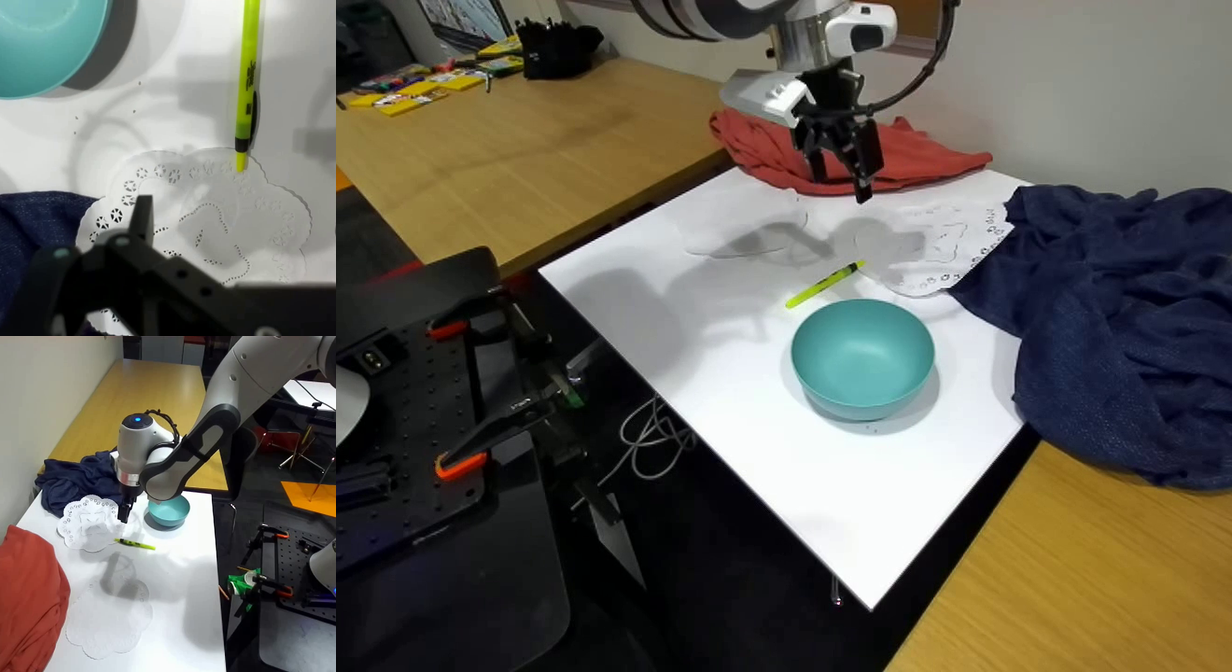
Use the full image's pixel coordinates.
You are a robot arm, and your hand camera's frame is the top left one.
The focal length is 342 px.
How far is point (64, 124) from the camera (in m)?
0.32
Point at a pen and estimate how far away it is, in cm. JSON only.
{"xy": [248, 84], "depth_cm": 28.6}
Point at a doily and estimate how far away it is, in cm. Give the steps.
Pixel: (212, 223)
Endpoints: (108, 187), (308, 236)
Size in pixels = √((308 − 108)² + (236 − 187)²) = 206 px
Actual size ≈ 21.1 cm
Depth = focal length × actual size / size in pixels = 342 × 21.1 / 206 = 35.0 cm
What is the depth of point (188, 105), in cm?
30.3
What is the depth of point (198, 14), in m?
0.27
